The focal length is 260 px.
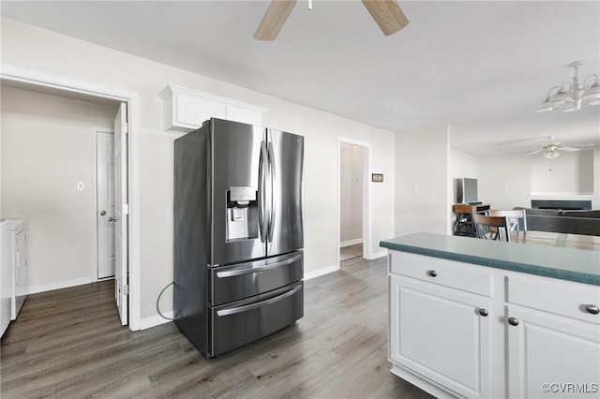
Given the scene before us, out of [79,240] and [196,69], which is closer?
[196,69]

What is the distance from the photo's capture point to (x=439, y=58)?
95.3 inches

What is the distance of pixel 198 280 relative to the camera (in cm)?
208

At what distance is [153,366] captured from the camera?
1894 mm

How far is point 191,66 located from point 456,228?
6.71m

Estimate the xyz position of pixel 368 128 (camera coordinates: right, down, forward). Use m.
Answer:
(1.25, -1.29, 4.82)

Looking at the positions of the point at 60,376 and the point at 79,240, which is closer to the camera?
the point at 60,376

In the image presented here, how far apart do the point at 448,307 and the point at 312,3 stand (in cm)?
201

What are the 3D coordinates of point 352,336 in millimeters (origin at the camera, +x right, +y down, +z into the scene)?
(451, 1190, 2293)

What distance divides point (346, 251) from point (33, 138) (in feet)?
17.0

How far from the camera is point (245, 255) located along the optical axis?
2062 millimetres

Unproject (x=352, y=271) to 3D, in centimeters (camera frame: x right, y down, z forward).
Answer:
(84, 114, 419)

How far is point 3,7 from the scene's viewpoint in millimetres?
1763

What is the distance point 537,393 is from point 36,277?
189 inches

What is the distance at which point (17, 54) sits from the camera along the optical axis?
192 cm

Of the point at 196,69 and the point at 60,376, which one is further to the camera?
the point at 196,69

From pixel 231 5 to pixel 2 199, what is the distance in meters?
3.55

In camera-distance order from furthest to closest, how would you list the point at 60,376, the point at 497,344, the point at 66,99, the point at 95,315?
the point at 66,99
the point at 95,315
the point at 60,376
the point at 497,344

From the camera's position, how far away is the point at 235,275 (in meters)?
2.00

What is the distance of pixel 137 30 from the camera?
201 cm

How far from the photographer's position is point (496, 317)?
50.2 inches

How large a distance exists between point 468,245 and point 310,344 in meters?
1.43

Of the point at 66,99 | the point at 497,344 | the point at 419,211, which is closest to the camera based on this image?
the point at 497,344
